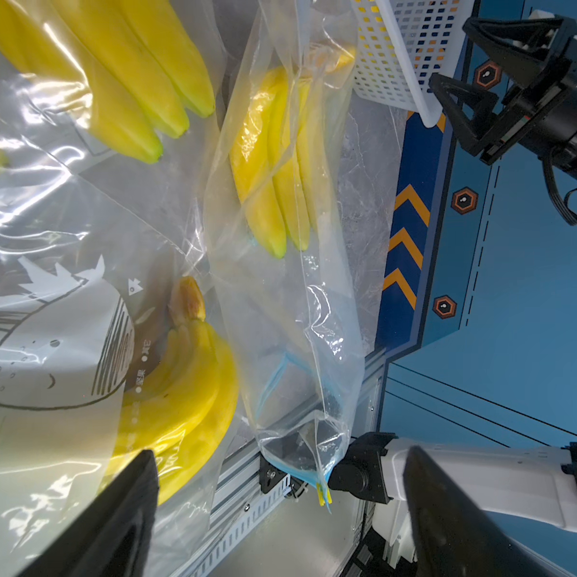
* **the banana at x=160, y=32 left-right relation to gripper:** left
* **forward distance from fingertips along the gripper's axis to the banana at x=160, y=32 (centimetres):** 18
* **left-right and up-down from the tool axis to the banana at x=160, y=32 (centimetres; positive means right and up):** -8, 13
